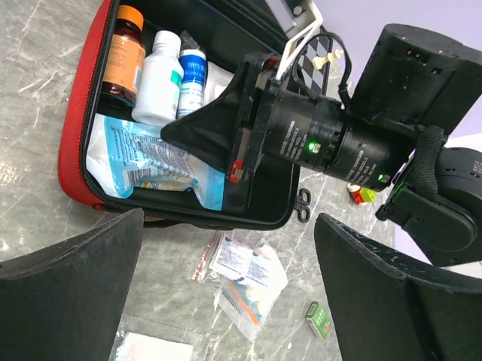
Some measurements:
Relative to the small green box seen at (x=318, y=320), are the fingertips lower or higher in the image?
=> Higher
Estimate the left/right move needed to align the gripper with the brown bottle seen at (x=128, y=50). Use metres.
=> Left by 0.10 m
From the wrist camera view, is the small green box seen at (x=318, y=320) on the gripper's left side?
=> No
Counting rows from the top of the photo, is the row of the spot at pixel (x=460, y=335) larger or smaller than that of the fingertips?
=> Larger
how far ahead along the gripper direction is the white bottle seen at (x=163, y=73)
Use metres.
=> 0.20 m
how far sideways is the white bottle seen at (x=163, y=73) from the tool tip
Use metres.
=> Left by 0.08 m
